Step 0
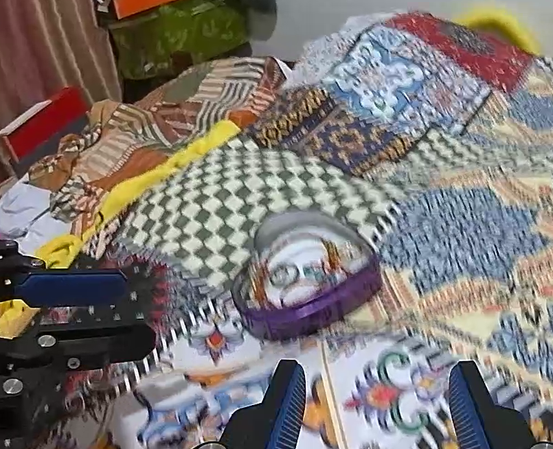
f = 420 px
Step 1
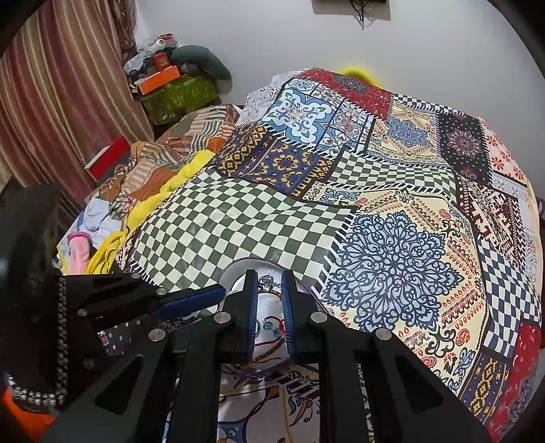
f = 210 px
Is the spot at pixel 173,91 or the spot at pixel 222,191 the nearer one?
spot at pixel 222,191
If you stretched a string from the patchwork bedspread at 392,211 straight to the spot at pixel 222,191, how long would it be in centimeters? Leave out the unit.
21.4
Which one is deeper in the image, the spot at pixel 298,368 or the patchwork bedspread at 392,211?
patchwork bedspread at 392,211
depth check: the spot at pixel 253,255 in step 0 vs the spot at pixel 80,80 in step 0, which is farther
spot at pixel 80,80 in step 0
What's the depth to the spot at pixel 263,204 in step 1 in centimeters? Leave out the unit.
26.5
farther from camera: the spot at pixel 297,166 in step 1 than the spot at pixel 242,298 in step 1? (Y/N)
Y.
